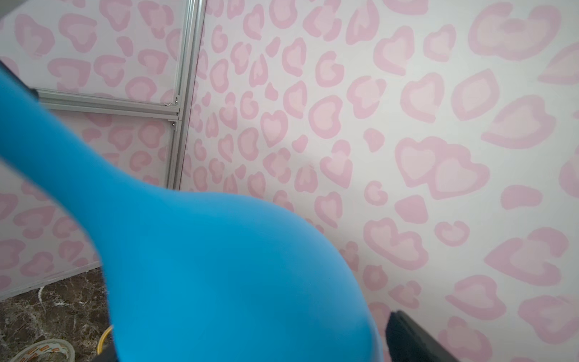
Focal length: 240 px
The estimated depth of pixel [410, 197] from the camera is 397 millimetres.
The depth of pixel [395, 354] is 92 millimetres.
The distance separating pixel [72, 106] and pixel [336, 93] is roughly 516 millimetres.
